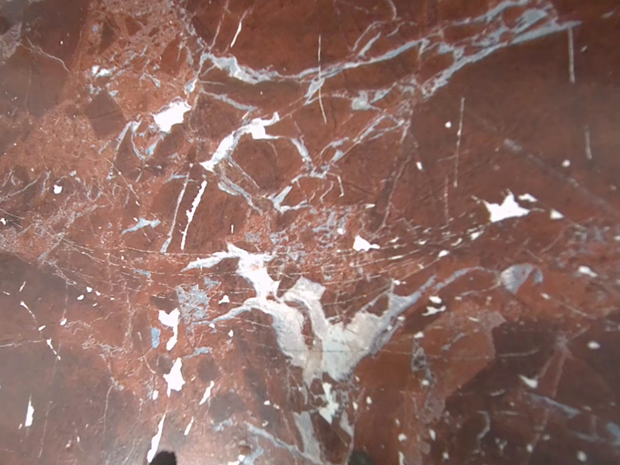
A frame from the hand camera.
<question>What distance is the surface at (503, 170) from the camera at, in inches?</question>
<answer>5.7</answer>
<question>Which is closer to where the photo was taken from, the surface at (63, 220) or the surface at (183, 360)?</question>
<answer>surface at (183, 360)</answer>
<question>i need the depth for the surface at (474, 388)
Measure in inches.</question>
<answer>4.9</answer>
